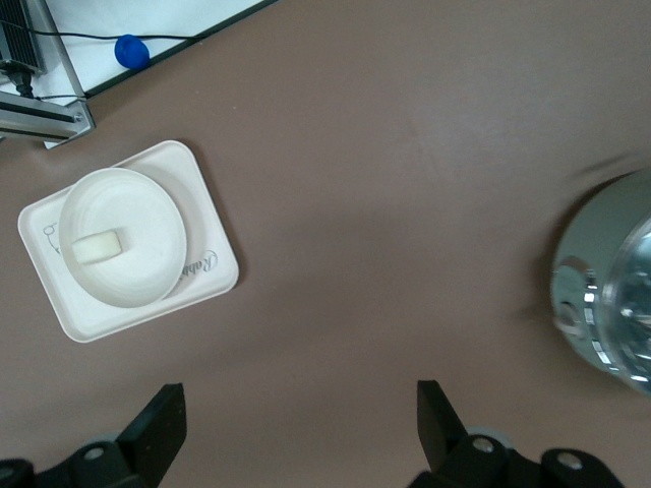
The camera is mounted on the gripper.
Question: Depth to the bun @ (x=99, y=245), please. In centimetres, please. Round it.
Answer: I'd estimate 57 cm.

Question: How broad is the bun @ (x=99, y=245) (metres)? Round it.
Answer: Maybe 0.04 m.

